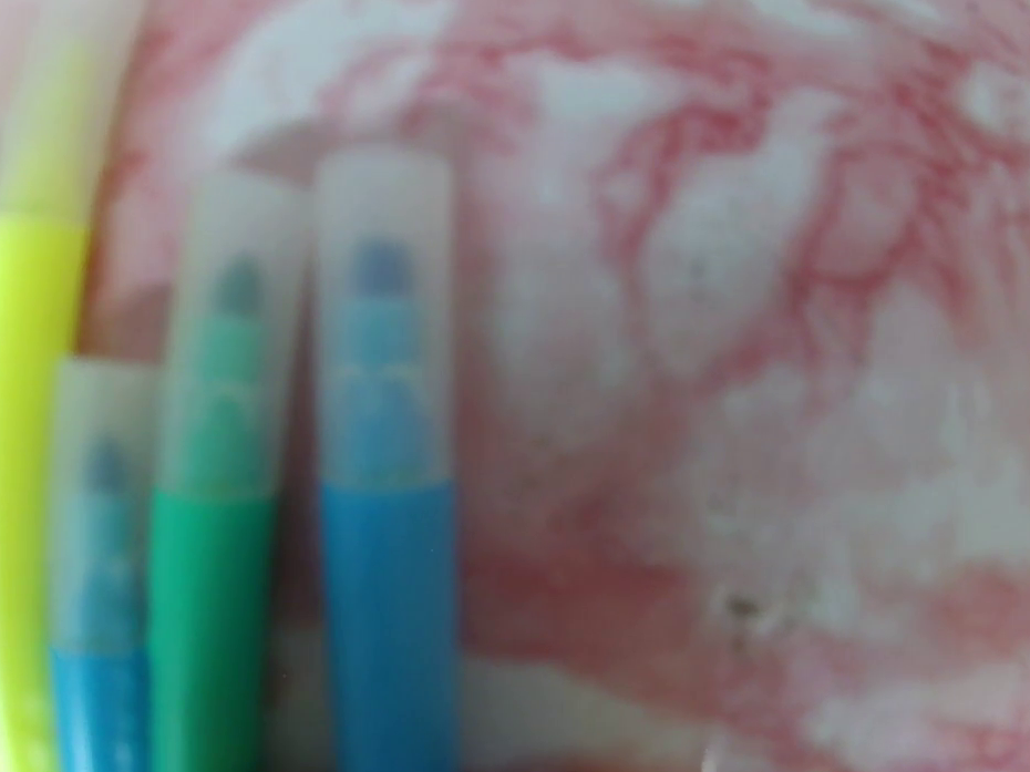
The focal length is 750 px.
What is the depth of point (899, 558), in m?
0.086
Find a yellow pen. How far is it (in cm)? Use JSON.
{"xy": [30, 273], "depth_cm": 7.7}
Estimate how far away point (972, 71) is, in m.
0.076
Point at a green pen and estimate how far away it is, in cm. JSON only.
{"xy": [246, 240], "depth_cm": 8.5}
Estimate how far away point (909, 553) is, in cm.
8.5
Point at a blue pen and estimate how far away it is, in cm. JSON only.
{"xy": [384, 197], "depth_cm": 8.3}
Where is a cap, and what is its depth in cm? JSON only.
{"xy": [236, 308], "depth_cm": 8.2}
